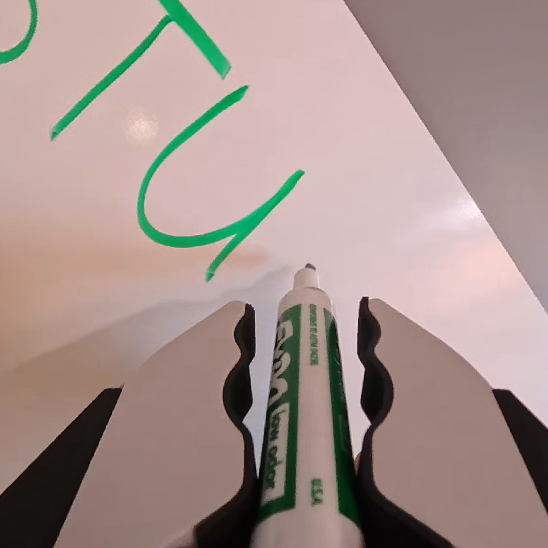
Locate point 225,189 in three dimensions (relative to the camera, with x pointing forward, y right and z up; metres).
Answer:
(0.171, -0.016, 0.028)

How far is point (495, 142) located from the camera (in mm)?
173

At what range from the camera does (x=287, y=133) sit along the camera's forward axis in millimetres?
170

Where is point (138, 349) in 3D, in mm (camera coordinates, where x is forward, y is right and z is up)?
(173, -50, -29)

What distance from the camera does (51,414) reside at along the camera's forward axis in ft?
0.569

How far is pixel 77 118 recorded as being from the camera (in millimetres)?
168

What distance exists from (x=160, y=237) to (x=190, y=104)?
0.046 meters

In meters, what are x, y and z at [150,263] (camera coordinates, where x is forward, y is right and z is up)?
(0.171, -0.044, 0.002)

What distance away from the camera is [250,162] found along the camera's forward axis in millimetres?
171

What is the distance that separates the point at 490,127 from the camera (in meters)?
0.172

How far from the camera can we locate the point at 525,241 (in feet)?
0.574

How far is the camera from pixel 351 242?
17.3 centimetres

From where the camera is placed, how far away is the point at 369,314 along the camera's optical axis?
0.116 meters
